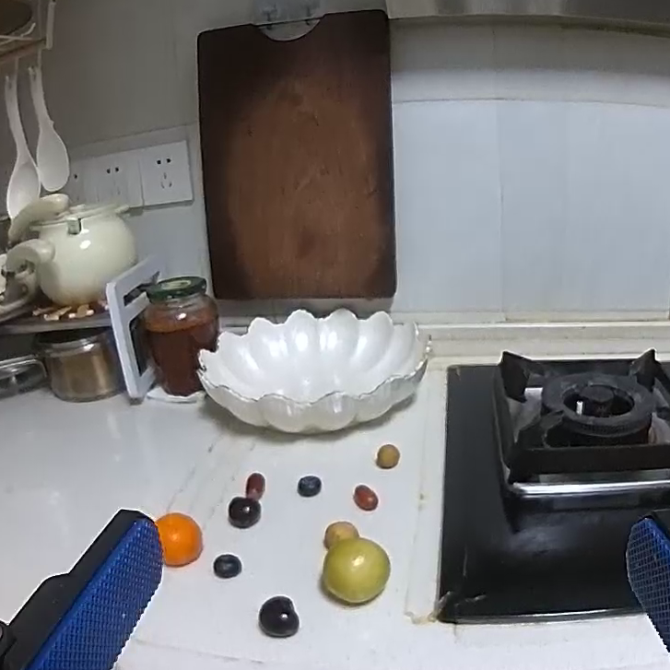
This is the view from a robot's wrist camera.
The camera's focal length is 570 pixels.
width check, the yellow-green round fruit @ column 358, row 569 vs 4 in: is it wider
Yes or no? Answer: No.
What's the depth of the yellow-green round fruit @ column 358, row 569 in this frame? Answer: Its depth is about 370 mm.
